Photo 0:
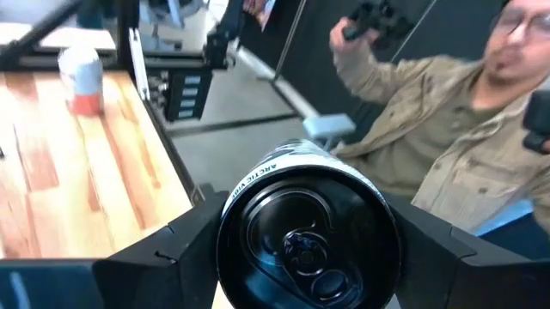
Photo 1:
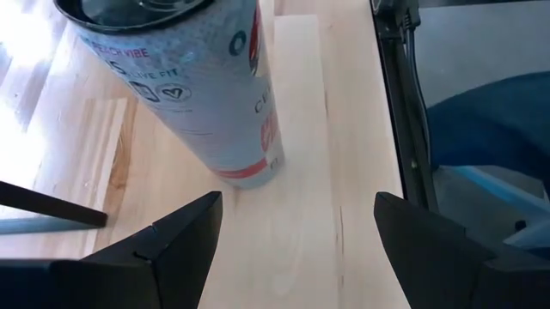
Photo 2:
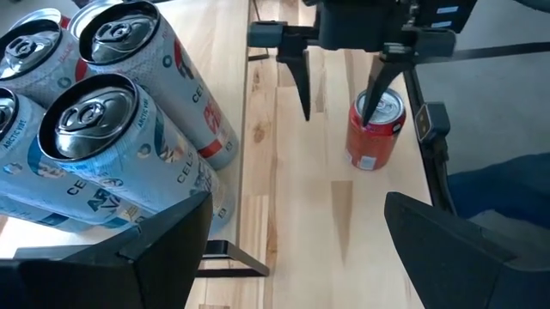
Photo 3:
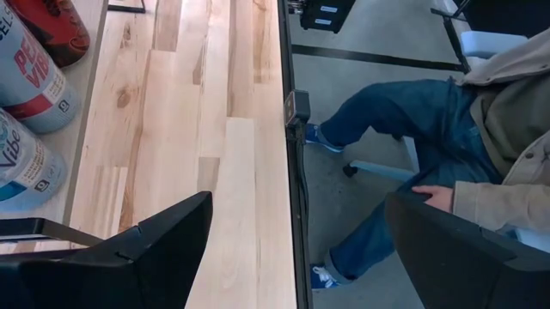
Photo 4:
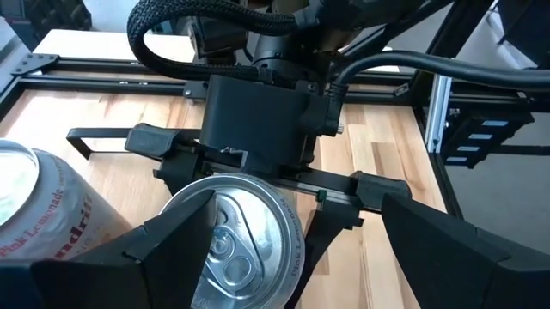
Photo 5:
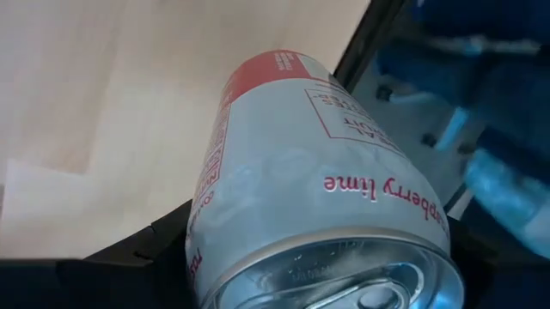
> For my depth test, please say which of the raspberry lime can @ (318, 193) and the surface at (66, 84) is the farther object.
The surface at (66, 84)
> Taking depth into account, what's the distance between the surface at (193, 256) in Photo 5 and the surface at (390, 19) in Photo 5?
20.7 cm
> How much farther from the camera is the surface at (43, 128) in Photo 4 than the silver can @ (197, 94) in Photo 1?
35.5 cm
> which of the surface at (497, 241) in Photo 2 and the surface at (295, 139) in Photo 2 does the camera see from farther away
The surface at (295, 139) in Photo 2
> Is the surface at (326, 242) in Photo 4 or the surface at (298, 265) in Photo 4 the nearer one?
The surface at (298, 265) in Photo 4
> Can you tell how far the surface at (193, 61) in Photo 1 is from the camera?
8.3 cm
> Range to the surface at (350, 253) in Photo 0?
8.3 cm
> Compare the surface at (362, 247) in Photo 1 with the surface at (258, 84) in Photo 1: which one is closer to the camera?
The surface at (258, 84) in Photo 1
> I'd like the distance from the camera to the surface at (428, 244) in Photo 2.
8.1 cm
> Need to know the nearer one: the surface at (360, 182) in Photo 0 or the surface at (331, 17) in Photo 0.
The surface at (360, 182) in Photo 0
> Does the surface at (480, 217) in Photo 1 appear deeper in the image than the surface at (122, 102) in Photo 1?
Yep
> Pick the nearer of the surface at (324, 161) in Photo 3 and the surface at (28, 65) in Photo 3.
The surface at (28, 65) in Photo 3
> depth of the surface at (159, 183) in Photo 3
38.3 cm
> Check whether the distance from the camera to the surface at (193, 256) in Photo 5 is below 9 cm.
Yep
